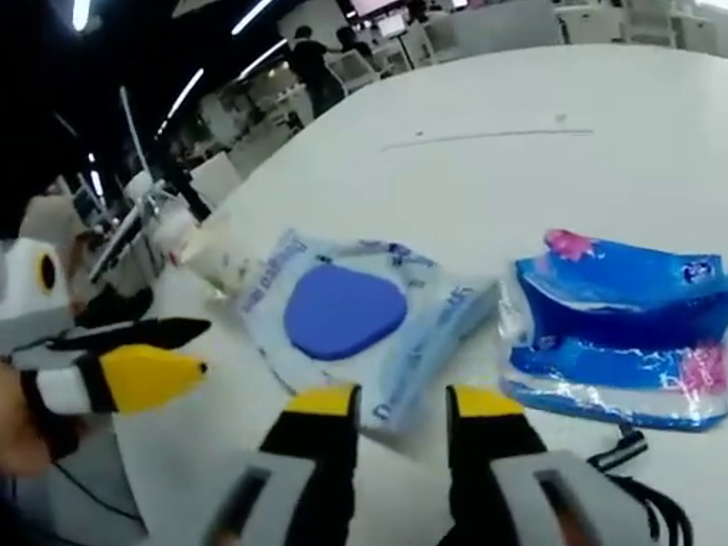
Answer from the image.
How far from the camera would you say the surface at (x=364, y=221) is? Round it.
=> Looks like 12 inches.
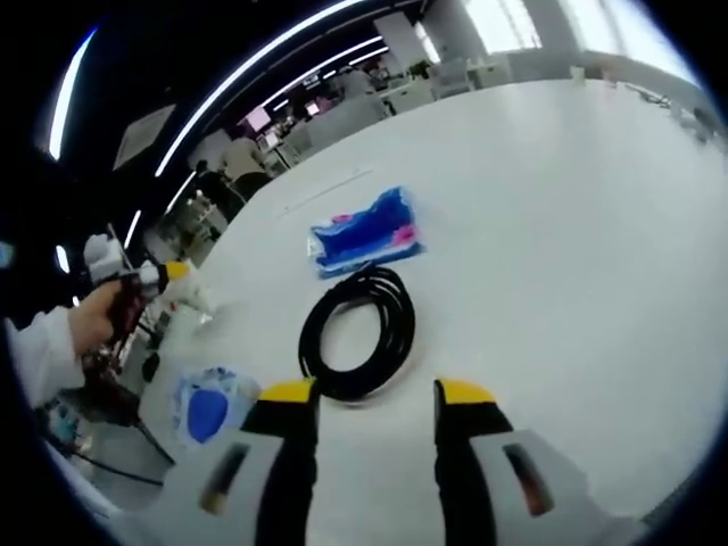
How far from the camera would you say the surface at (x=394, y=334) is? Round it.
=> Looks like 7 inches.
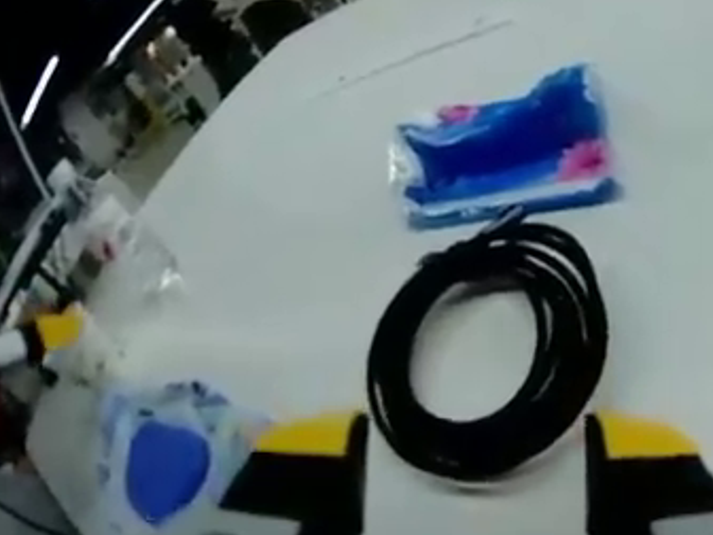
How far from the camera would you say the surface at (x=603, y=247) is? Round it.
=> Looks like 7 inches.
